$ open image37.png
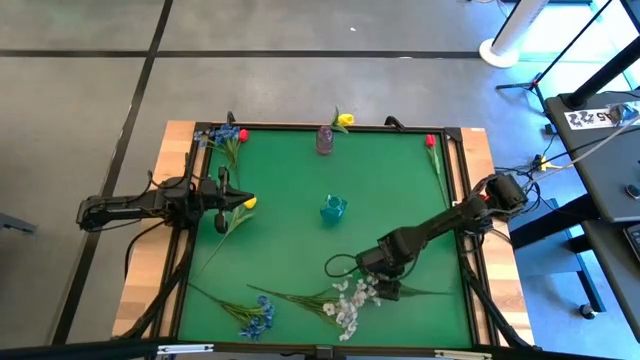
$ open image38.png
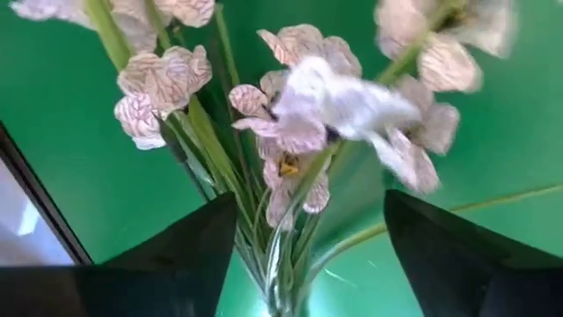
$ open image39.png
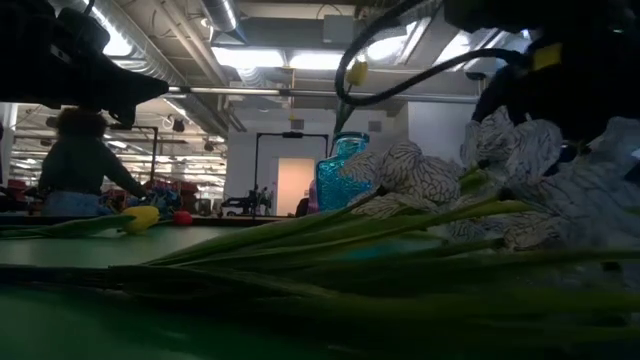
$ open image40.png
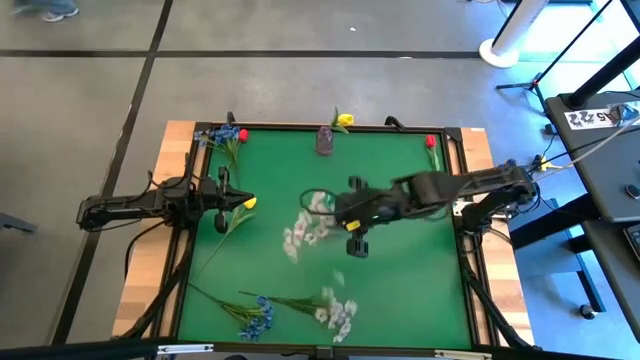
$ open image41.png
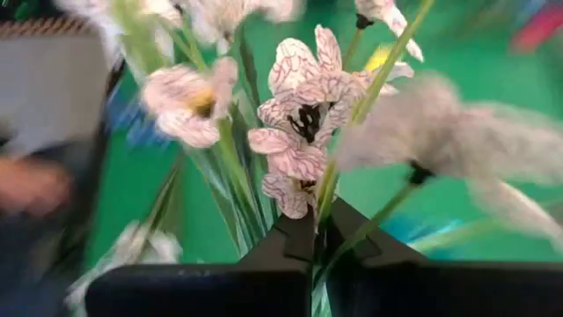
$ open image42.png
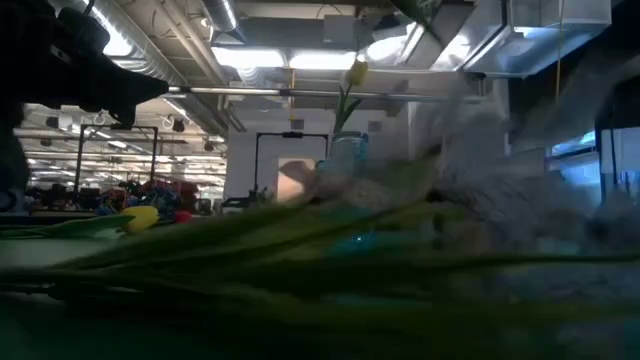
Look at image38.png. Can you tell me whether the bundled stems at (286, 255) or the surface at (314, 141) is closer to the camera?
The surface at (314, 141).
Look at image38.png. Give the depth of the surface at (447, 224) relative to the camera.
7.6 centimeters.
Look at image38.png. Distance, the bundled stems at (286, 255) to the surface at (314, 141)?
5.5 centimeters.
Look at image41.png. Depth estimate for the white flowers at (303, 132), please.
10.5 centimeters.
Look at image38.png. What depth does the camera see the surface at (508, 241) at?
6.6 centimeters.
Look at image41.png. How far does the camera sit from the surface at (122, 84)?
48.6 centimeters.
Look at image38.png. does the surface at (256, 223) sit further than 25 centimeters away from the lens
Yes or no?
No.
